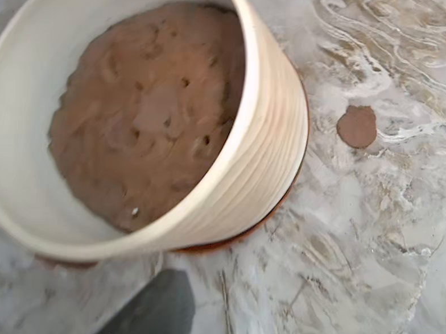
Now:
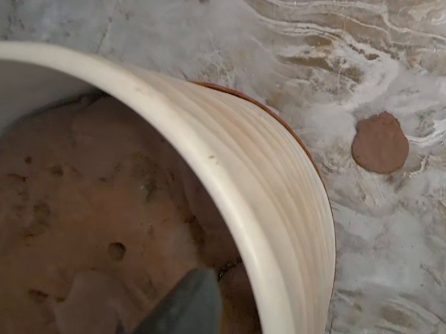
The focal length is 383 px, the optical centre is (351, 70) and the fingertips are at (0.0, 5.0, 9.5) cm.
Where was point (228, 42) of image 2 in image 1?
[291, 24]
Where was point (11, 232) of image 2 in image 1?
[139, 52]
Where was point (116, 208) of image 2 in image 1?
[193, 62]
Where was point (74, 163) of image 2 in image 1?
[184, 32]
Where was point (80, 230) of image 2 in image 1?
[171, 65]
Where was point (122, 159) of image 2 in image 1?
[208, 41]
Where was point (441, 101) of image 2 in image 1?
[409, 117]
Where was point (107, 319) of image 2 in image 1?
[164, 114]
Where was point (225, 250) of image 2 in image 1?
[235, 106]
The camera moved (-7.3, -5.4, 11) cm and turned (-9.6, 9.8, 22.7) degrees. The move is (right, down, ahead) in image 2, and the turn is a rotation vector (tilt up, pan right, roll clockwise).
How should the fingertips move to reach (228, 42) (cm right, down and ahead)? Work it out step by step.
Match in image 1: (291, 24)
Lens distortion: small
Without the rotation = (291, 24) rotated by (9.6, -9.8, -22.7) degrees = (192, -2)
Parallax in y = -2 - 42 = -44 px
Pixels from centre = -2 - 70 = -72 px
Depth = (focal length * move down - pixels from centre * move ahead) / parallax = (383 * (-5.4) - (-72) * 11) / (-44) = (-2068.2 - (-792)) / (-44) = -1276.2 / (-44) = 29.0 cm
Right of the camera = (x - centre x) * depth / focal length = (228 - 351) * 29.0 / 383 = -9.3 cm
Down from the camera = (y - centre y) * depth / focal length = (42 - 70) * 29.0 / 383 = -2.1 cm
Offset = (right, down, depth) - fingertips = (-9.3, -2.1, 29.0) - (0.0, 5.0, 9.5) = (-9.3, -7.1, 19.5) cm
Between the fingers? no
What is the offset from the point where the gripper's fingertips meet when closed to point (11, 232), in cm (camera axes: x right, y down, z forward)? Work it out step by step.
Match in image 1: (139, 52)
Lens distortion: small, but non-square pixels can throw off triangulation
Estimated depth ≈ 17.1 cm
Right of the camera ≈ -15.3 cm
Down from the camera ≈ 6.7 cm
Offset = (right, down, depth) - fingertips = (-15.3, 6.7, 17.1) - (0.0, 5.0, 9.5) = (-15.3, 1.7, 7.6) cm
Between the fingers? no
